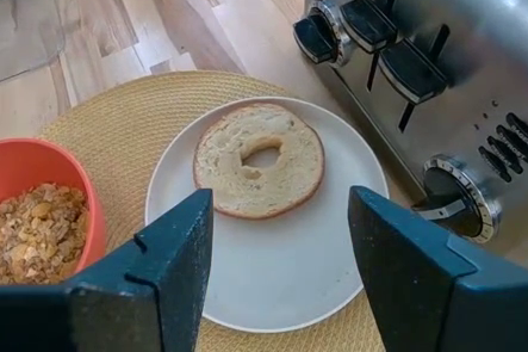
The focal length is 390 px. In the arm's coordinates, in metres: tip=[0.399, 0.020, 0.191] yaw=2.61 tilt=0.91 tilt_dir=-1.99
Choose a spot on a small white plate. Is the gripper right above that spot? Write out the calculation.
Small white plate: at (284, 278)
Spot straight below the gripper: (303, 303)
Gap right in the picture: about -0.013 m
Gap up in the picture: about 0.018 m
Picture right, in the arm's axes = (cos(yaw), sin(yaw)) = (cos(2.61), sin(2.61)) = (-0.862, 0.507)
Picture up, in the arm's axes = (-sin(yaw), cos(yaw)) = (-0.507, -0.862)
Move = gap right * picture right + gap up * picture up = -0.013 * (-0.862, 0.507) + 0.018 * (-0.507, -0.862) = (0.002, -0.022) m
New position = tip + move = (0.399, 0.020) + (0.002, -0.022) = (0.401, -0.002) m
Length of the move = sqrt(0.002^2 + (-0.022)^2) = 0.022 m
Lined up (within 0.02 m)? 0.022 >= 0.02, so no
